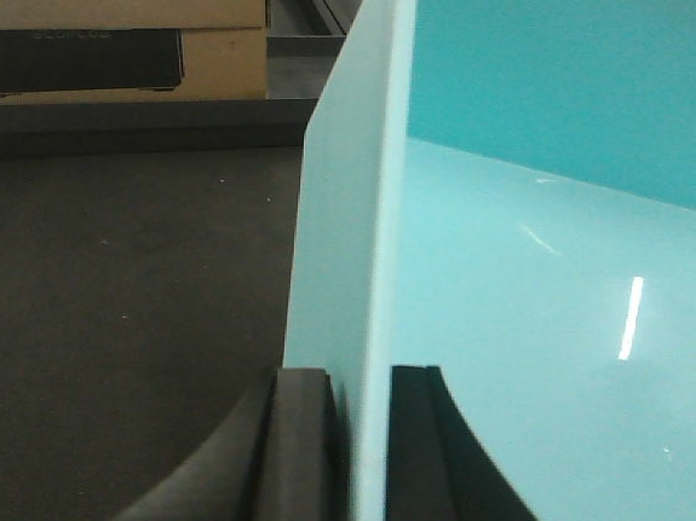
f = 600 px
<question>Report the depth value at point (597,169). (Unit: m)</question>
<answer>0.250 meters</answer>
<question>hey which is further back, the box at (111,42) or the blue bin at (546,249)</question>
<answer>the box</answer>
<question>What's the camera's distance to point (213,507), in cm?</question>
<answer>7.4 centimeters</answer>
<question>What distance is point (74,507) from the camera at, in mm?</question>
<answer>477 millimeters</answer>
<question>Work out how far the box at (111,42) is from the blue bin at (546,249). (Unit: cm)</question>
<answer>63.3 centimeters</answer>
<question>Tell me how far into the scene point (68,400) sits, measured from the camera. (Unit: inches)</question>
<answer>21.4 inches</answer>
